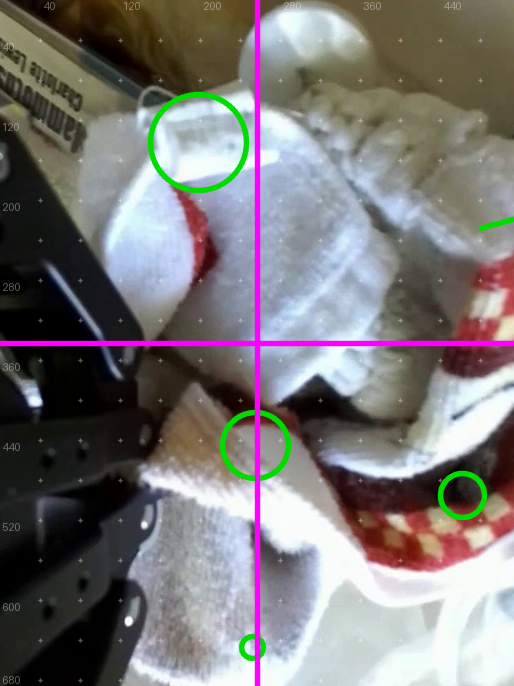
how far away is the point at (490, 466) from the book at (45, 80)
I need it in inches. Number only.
7.0
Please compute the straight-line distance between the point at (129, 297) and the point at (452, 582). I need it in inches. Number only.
4.3
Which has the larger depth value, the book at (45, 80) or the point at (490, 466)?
book at (45, 80)
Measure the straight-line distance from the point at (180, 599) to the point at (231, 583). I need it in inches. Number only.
0.6
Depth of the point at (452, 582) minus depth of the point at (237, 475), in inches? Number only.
1.0
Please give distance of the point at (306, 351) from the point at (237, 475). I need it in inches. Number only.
1.3
